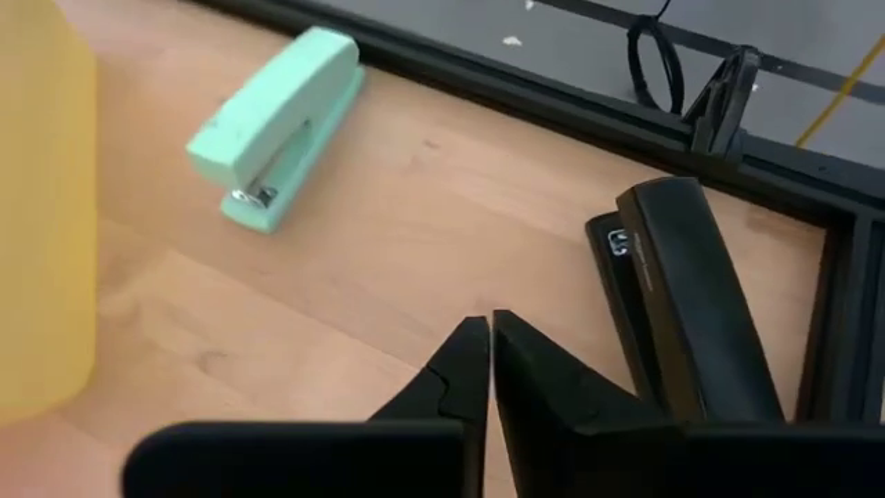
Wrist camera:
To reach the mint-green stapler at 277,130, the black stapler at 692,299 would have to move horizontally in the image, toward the left.
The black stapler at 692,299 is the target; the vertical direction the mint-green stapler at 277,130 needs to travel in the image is down.
